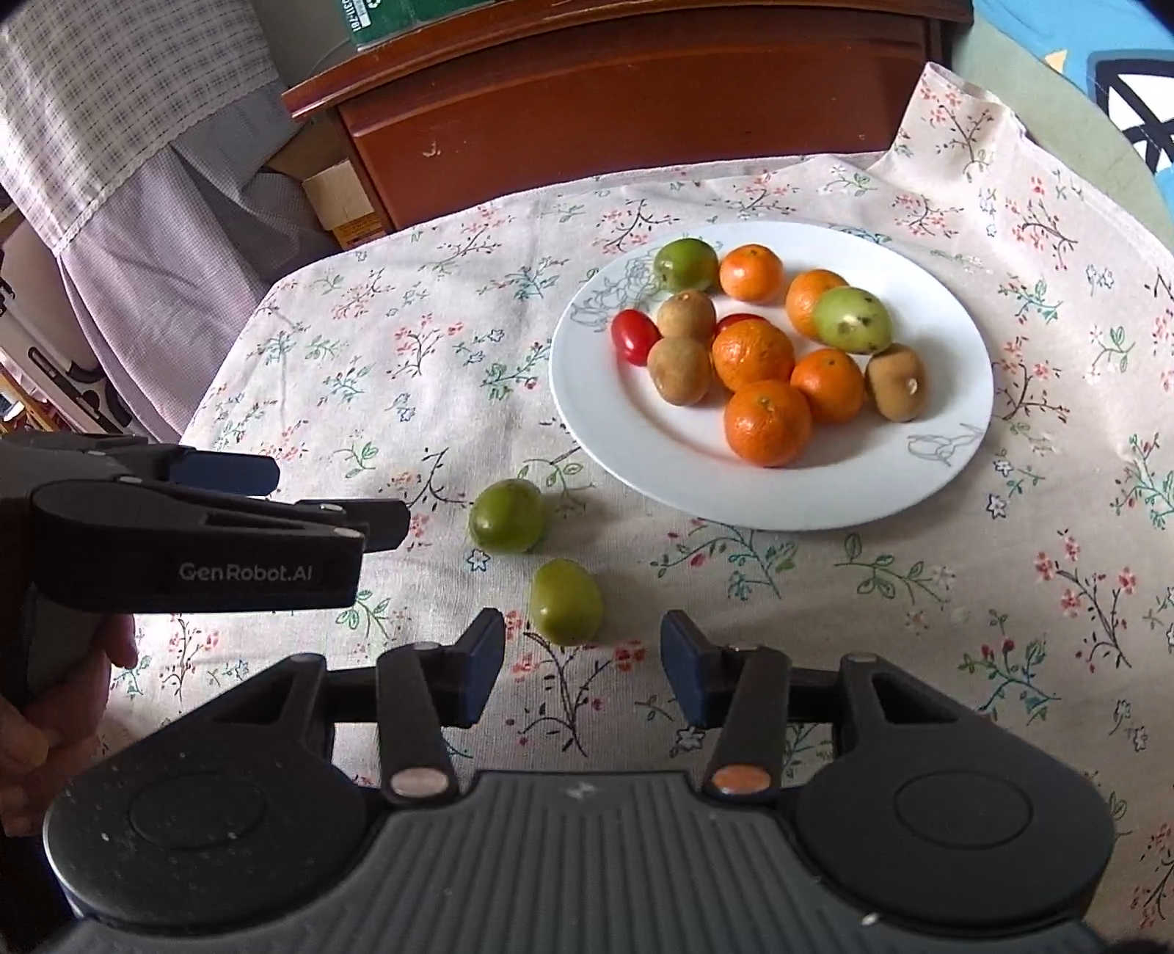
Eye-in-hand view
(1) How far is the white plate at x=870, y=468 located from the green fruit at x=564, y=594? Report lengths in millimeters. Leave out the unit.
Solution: 120
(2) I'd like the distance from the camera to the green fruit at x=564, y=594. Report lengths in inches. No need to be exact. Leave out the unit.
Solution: 7
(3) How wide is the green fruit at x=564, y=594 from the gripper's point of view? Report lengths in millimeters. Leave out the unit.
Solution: 24
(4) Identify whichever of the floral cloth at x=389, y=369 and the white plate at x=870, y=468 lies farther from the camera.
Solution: floral cloth
